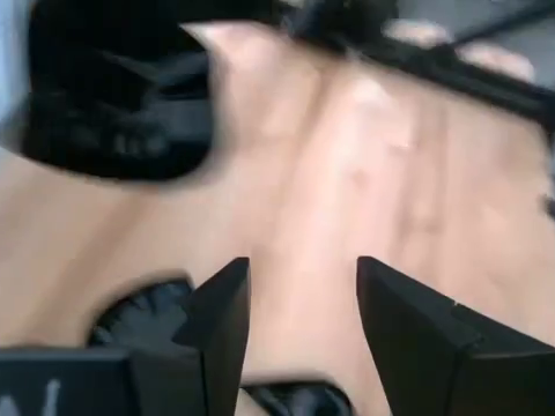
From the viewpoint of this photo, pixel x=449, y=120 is 21.4 inches away.
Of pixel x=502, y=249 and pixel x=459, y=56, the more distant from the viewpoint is pixel x=459, y=56.
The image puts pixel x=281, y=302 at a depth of 13.3 inches.
